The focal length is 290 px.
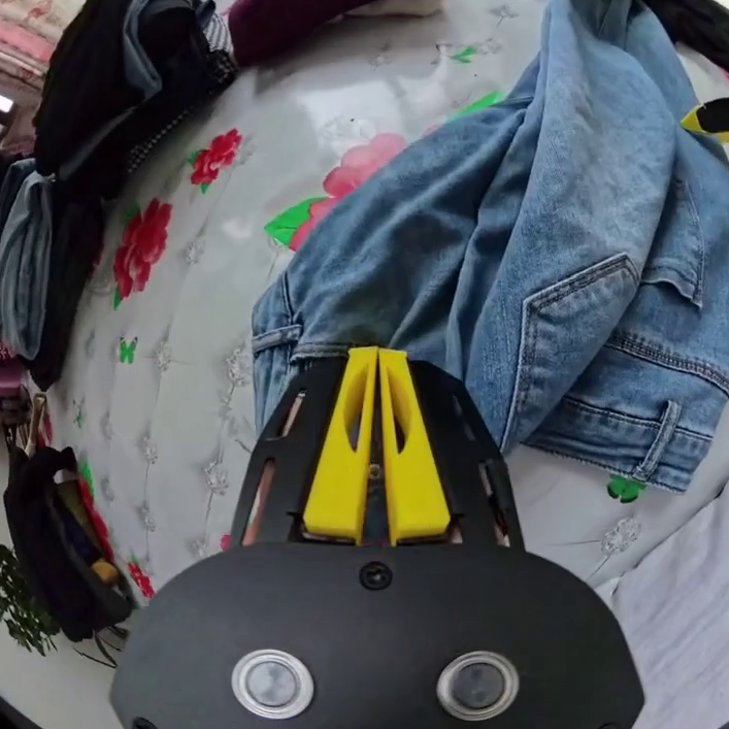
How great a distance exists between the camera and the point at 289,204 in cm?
21.7

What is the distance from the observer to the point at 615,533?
136mm

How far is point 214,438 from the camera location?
24.0cm

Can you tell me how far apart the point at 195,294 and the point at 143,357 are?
11.0 cm

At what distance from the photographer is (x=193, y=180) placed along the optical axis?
263 millimetres

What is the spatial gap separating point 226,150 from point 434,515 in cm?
37.1

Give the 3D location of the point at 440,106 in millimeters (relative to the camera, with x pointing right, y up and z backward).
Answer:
(60, 212, -176)

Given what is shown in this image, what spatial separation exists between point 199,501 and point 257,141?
0.370 meters

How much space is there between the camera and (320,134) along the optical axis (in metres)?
0.211

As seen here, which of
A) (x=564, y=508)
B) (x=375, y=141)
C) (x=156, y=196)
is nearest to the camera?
(x=564, y=508)

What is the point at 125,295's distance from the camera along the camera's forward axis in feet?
0.980

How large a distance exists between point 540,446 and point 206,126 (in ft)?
1.610

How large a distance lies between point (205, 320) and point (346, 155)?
0.621 feet

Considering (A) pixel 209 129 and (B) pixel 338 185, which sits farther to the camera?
(A) pixel 209 129

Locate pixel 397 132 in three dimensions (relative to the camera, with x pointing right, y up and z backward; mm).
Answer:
(24, 186, -188)

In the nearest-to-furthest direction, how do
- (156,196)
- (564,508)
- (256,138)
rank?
(564,508), (256,138), (156,196)

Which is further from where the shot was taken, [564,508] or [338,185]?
[338,185]

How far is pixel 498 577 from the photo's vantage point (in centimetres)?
4.5

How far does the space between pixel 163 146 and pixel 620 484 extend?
0.640 meters

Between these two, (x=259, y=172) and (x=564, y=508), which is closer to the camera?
(x=564, y=508)

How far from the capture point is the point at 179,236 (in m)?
0.264

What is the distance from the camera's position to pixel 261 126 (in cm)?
23.5

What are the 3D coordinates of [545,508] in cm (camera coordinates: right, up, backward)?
(11.8, -9.7, -15.5)
